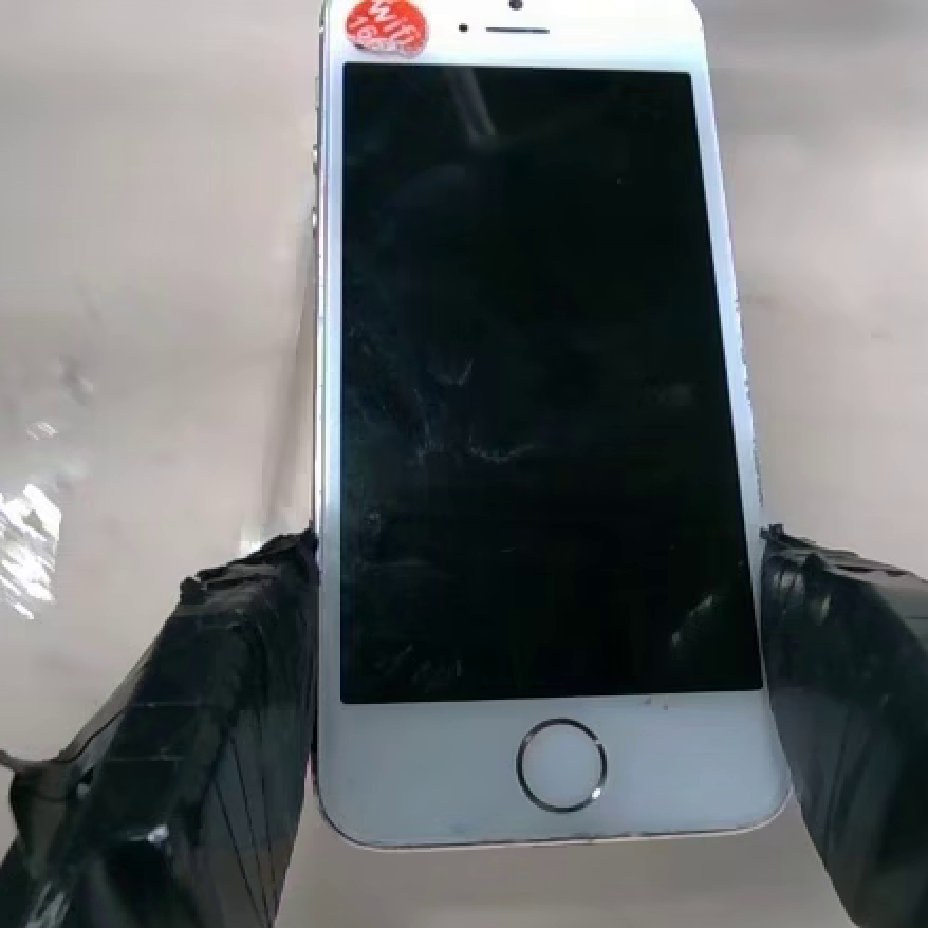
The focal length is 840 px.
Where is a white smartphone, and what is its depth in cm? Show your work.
Pixel: (537, 502)
Edge pixels: (318, 423), (751, 423)
Size in pixels = 751 - 318 = 433 px
Physical size ≈ 5.4 cm
Depth = focal length × physical size / size in pixels = 840 × 5.4 / 433 = 10.5 cm
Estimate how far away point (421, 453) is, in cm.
10.0
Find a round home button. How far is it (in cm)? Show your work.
Pixel: (561, 755)
Edge pixels: (561, 719), (561, 812)
Size in pixels = 812 - 719 = 93 px
Physical size ≈ 1.0 cm
Depth = focal length × physical size / size in pixels = 840 × 1.0 / 93 = 9.0 cm
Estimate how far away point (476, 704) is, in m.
0.09
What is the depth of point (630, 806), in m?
0.09
